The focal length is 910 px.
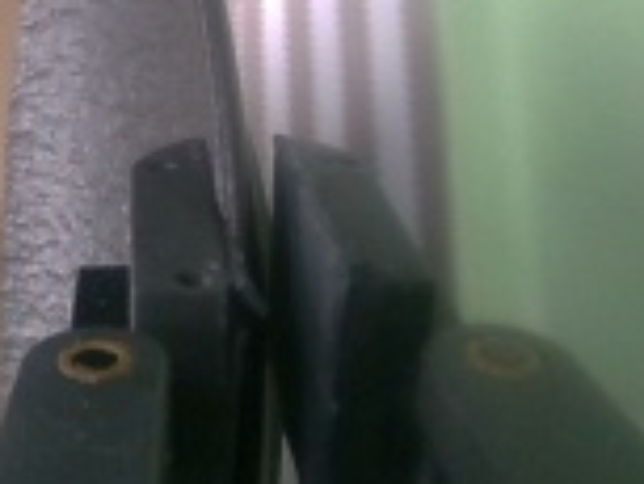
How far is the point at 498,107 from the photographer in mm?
182

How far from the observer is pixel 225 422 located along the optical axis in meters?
0.09

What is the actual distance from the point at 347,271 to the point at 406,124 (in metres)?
0.13

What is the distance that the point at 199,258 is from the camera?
88mm

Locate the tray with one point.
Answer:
(115, 10)

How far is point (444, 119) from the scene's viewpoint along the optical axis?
0.20 metres

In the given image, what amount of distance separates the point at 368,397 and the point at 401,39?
143mm

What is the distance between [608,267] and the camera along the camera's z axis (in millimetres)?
160

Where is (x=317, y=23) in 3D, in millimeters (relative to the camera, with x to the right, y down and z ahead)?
(-2, -58, 242)

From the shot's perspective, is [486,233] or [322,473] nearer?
[322,473]

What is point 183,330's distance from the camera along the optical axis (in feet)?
0.27

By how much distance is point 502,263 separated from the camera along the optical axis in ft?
0.57

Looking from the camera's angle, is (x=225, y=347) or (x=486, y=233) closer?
(x=225, y=347)

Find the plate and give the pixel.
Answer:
(98, 82)

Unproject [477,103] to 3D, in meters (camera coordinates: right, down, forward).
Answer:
(0.029, -0.027, 0.182)

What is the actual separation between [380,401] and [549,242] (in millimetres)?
93

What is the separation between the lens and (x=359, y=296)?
82 mm

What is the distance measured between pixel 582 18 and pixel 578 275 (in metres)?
0.04
